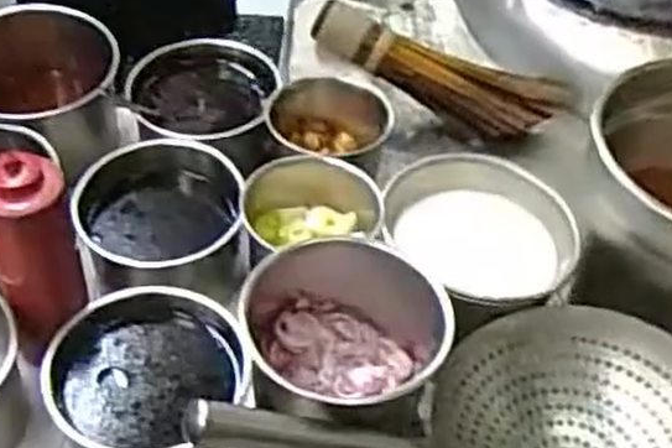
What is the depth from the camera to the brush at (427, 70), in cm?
108.8
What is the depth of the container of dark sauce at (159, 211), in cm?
89.3
